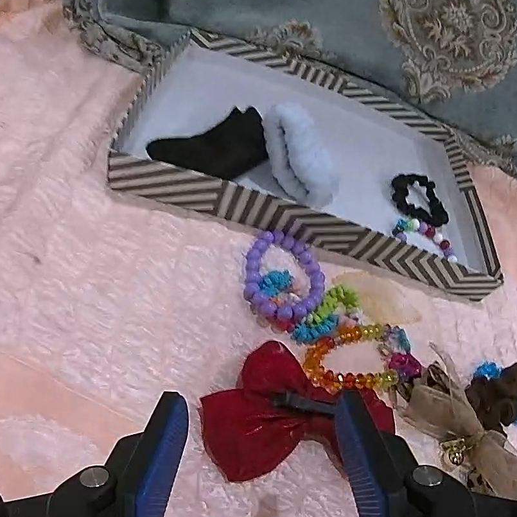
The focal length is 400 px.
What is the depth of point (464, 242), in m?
0.356
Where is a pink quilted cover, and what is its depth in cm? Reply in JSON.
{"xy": [6, 318], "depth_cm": 17.6}
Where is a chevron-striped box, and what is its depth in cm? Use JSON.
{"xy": [289, 210], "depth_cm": 25.7}
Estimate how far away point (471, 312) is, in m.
0.314
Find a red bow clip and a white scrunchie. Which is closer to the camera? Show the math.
Red bow clip: pixel (282, 419), depth: about 18.9 cm
White scrunchie: pixel (300, 151), depth: about 27.8 cm
Compare the depths: 18.9 < 27.8
Closer to the camera: red bow clip
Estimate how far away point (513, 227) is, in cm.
43.4
